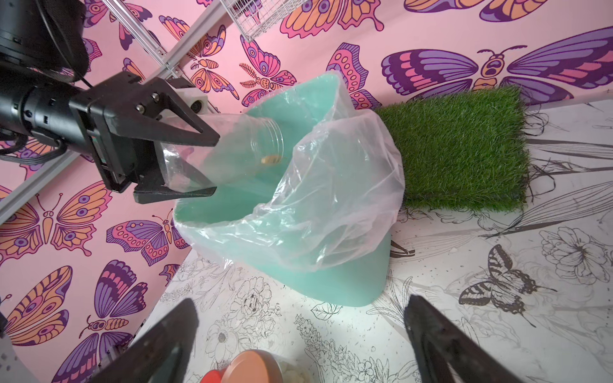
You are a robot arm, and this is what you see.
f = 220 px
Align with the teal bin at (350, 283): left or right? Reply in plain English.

Easy: right.

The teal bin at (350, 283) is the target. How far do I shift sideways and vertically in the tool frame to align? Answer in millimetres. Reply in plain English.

Move the gripper 62 mm right and 141 mm down.

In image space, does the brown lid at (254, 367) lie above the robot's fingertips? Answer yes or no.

No.

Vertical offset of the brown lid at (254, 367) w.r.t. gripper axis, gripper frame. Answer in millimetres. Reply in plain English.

Around 201 mm down, I think.

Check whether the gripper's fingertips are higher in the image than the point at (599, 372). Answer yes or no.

Yes.

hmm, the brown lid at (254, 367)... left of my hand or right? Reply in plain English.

My answer: left.

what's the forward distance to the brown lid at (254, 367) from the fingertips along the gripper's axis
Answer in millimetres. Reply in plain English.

I'd say 75 mm.

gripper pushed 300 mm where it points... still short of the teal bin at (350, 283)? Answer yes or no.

no

